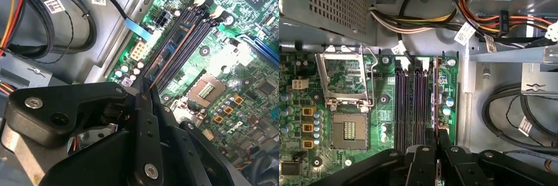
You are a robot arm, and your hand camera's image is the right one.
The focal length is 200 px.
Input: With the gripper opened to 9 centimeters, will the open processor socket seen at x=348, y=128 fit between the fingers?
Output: yep
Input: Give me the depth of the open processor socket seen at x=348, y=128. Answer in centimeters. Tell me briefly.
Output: The open processor socket seen at x=348, y=128 appears at a camera distance of 22.2 centimeters.
